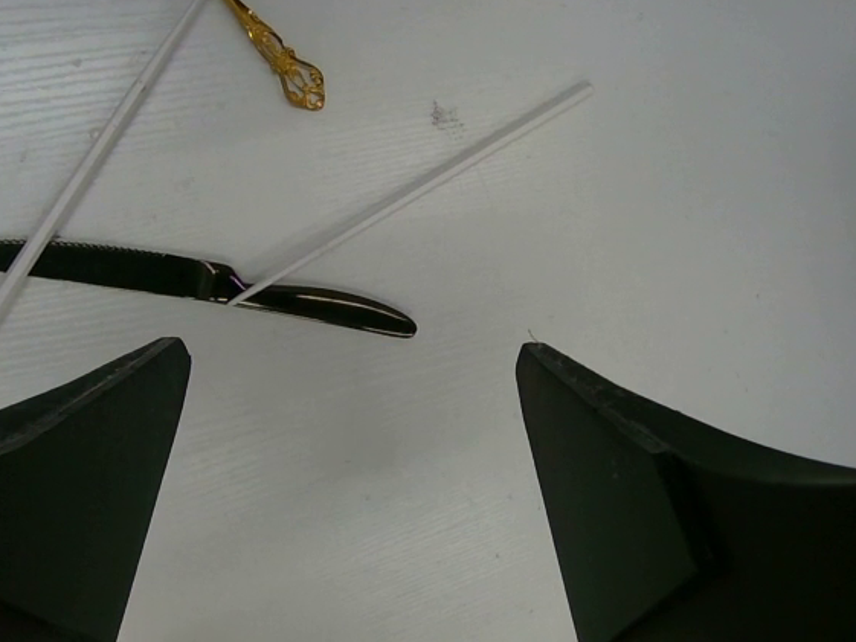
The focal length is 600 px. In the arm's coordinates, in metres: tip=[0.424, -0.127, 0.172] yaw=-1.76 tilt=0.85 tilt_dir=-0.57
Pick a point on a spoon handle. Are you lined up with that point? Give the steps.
Spoon handle: pixel (261, 34)
Spot straight below the gripper: (245, 288)
Offset right in the picture ≈ 0.008 m
Offset up in the picture ≈ 0.116 m
Picture right, in the arm's axes = (cos(yaw), sin(yaw)) = (cos(-1.76), sin(-1.76)) = (-0.188, -0.982)
Picture up, in the arm's axes = (-sin(yaw), cos(yaw)) = (0.982, -0.188)
Move = offset right * picture right + offset up * picture up = 0.008 * (-0.188, -0.982) + 0.116 * (0.982, -0.188) = (0.112, -0.030) m
Target = tip + move = (0.424, -0.127) + (0.112, -0.030) = (0.536, -0.157) m
Distance to move = sqrt(0.112^2 + (-0.030)^2) = 0.116 m
Lined up (within 0.02 m)? 0.116 >= 0.02, so no
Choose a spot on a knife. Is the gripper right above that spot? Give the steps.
Knife: pixel (170, 281)
Spot straight below the gripper: (245, 288)
Offset right in the picture ≈ -0.033 m
Offset up in the picture ≈ 0.004 m
Picture right, in the arm's axes = (cos(yaw), sin(yaw)) = (cos(-1.76), sin(-1.76)) = (-0.188, -0.982)
Picture up, in the arm's axes = (-sin(yaw), cos(yaw)) = (0.982, -0.188)
Move = offset right * picture right + offset up * picture up = -0.033 * (-0.188, -0.982) + 0.004 * (0.982, -0.188) = (0.010, 0.032) m
Target = tip + move = (0.424, -0.127) + (0.010, 0.032) = (0.434, -0.095) m
Distance to move = sqrt(0.010^2 + 0.032^2) = 0.034 m
Lined up (within 0.02 m)? 0.034 >= 0.02, so no
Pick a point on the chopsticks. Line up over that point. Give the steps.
Chopsticks: pixel (414, 195)
Spot straight below the gripper: (245, 288)
Offset right in the picture ≈ 0.085 m
Offset up in the picture ≈ 0.045 m
Picture right, in the arm's axes = (cos(yaw), sin(yaw)) = (cos(-1.76), sin(-1.76)) = (-0.188, -0.982)
Picture up, in the arm's axes = (-sin(yaw), cos(yaw)) = (0.982, -0.188)
Move = offset right * picture right + offset up * picture up = 0.085 * (-0.188, -0.982) + 0.045 * (0.982, -0.188) = (0.028, -0.092) m
Target = tip + move = (0.424, -0.127) + (0.028, -0.092) = (0.452, -0.219) m
Distance to move = sqrt(0.028^2 + (-0.092)^2) = 0.096 m
Lined up before moving (within 0.02 m)? 0.096 >= 0.02, so no
